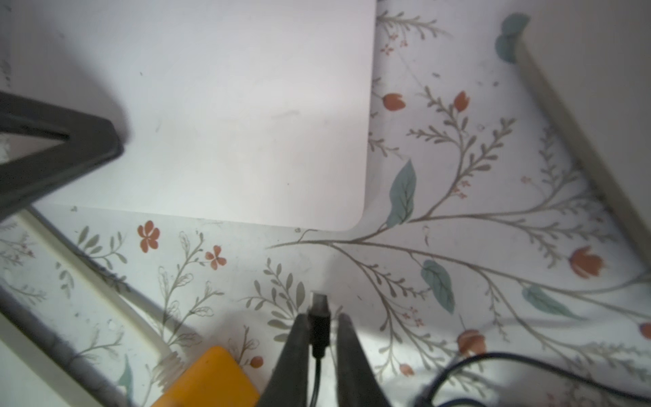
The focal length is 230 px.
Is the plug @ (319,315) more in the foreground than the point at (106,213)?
Yes

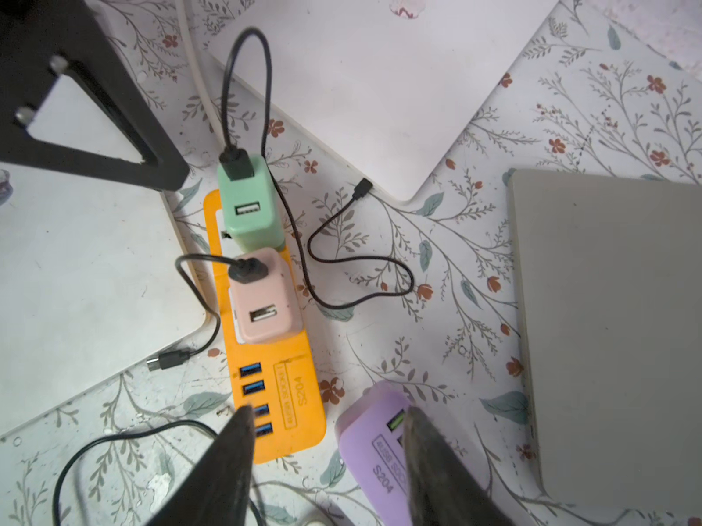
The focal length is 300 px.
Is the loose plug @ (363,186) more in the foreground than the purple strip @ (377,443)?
No

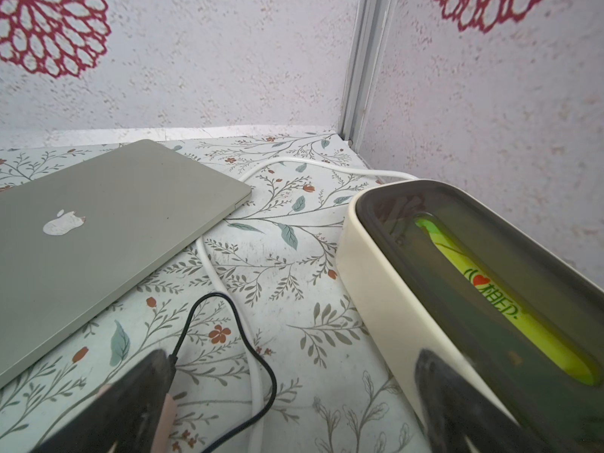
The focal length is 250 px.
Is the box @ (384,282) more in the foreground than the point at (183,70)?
Yes

